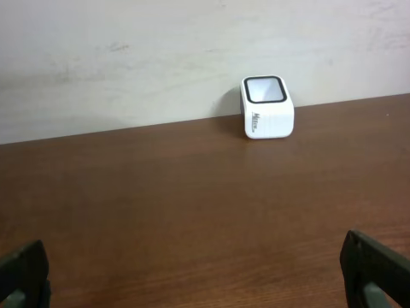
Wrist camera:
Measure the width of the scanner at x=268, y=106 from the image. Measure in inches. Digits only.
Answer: 3.6
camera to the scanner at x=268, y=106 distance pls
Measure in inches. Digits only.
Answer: 19.8
